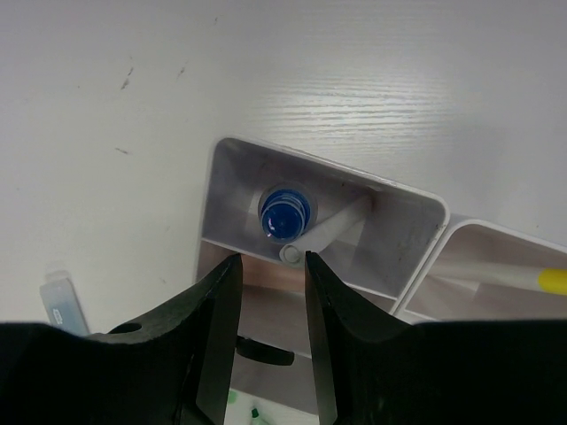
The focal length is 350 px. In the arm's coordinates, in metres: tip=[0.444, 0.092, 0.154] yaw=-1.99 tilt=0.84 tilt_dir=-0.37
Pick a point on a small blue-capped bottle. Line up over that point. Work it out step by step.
Small blue-capped bottle: pixel (288, 210)
Going straight down, the gripper lands at: (274, 256)
Error right in the picture ≈ 0.007 m
Error up in the picture ≈ 0.022 m
Picture right, in the arm's axes = (cos(yaw), sin(yaw)) = (cos(-1.99), sin(-1.99)) = (-0.407, -0.913)
Picture up, in the arm's axes = (-sin(yaw), cos(yaw)) = (0.913, -0.407)
Move = error right · picture right + error up · picture up = 0.007 · (-0.407, -0.913) + 0.022 · (0.913, -0.407) = (0.017, -0.015) m
Target = tip + move = (0.444, 0.092) + (0.017, -0.015) = (0.461, 0.077) m
Length of the move = √(0.017² + (-0.015)²) = 0.023 m
Lined up to begin with (within 0.02 m)? 0.023 ≥ 0.02, so no
